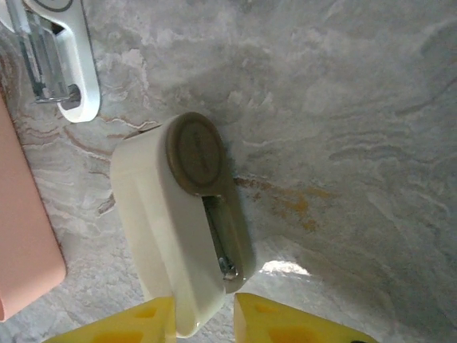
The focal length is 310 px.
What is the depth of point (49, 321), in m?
0.274
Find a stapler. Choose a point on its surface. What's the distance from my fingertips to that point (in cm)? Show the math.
Where the fingertips would meet: pixel (206, 309), depth ≈ 9.3 cm
Stapler: pixel (175, 195), depth ≈ 8.6 cm
Forward = object depth − fingertip depth = 8.6 − 9.3 = -0.7 cm
Right of the fingertips ≈ -0.9 cm
Down from the fingertips ≈ -3.4 cm
Straight-line distance = √(forward² + right² + down²) = √((-0.7)² + (-0.9)² + (-3.4)²) = 3.6 cm
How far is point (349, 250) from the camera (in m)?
0.090
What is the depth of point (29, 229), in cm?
20.1
